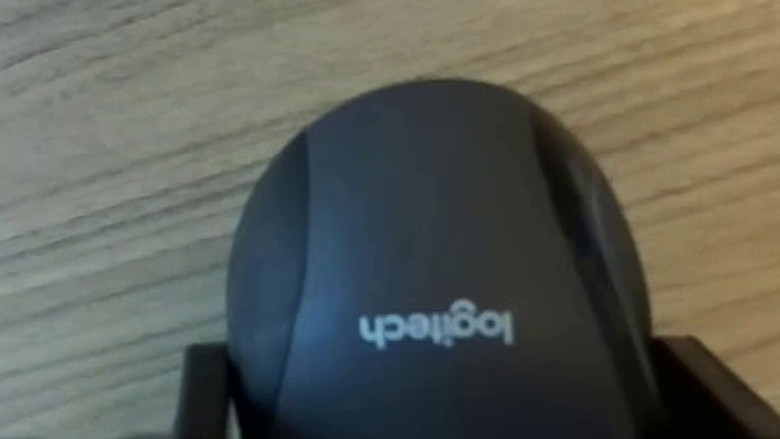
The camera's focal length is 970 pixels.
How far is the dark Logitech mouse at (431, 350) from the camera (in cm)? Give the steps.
Physical span ≈ 5.9 cm
Edges: (234, 374), (649, 325)
Span in the image = √((649 − 234)² + (374 − 325)²) = 418 px
Depth = focal length × physical span / span in the image = 970 × 5.9 / 418 = 13.7 cm
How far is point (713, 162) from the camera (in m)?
0.224
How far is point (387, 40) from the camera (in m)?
0.230
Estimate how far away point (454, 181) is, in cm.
13.7
